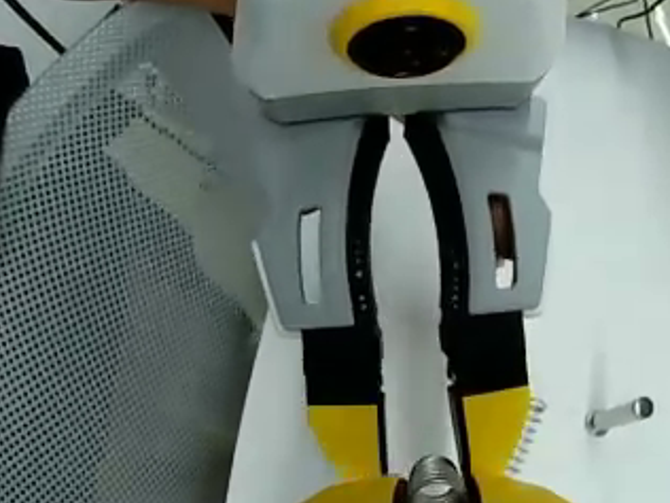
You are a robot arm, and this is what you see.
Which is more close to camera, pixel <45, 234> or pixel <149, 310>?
Pixel <45, 234>.
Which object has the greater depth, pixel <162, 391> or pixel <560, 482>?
Pixel <162, 391>.
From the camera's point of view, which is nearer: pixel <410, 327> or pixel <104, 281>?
Pixel <104, 281>.
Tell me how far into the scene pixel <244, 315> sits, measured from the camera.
12.9 inches.
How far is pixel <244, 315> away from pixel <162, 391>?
3.7 inches.
